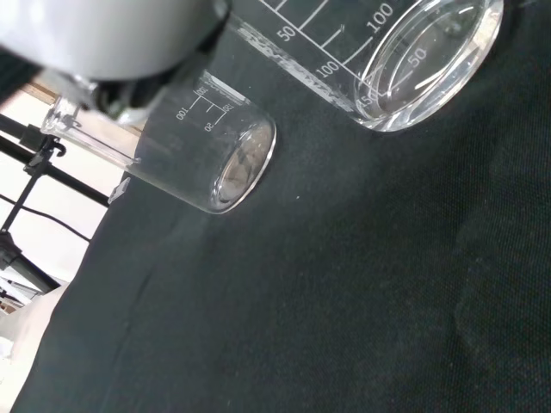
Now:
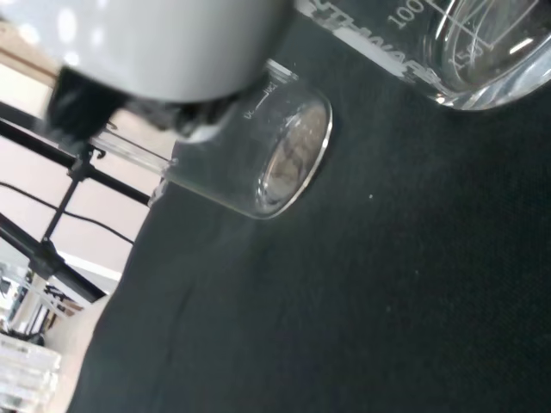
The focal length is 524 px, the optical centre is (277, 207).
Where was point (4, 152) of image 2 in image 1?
out of view
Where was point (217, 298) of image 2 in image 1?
[174, 277]
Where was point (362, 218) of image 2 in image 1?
[290, 212]
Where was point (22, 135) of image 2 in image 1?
out of view
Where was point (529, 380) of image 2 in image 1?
[374, 308]
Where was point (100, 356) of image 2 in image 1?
[58, 337]
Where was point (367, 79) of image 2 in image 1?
[303, 108]
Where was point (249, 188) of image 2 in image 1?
[206, 188]
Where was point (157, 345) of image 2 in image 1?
[116, 320]
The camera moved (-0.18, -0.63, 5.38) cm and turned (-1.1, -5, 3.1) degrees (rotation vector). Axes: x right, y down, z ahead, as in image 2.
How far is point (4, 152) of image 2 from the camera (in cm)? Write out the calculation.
Match in image 1: out of view, so can't triangulate
Depth ≈ 186.2 cm
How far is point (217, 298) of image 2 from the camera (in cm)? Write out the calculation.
Match in image 1: (174, 277)
Lens distortion: small
With the camera's turn undone = (174, 277) rotated by (1.1, 5, -3.1) degrees = (225, 270)
Disparity in y = 270 − 298 = -28 px
Pixels from centre = 270 − 207 = 63 px
Depth = (focal length × move down − pixels from centre × move ahead) / disparity = (524 × (-0.63) − 63 × 5.38) / (-28) = (-330.12 − 338.94) / (-28) = -669.06 / (-28) = 23.9 cm
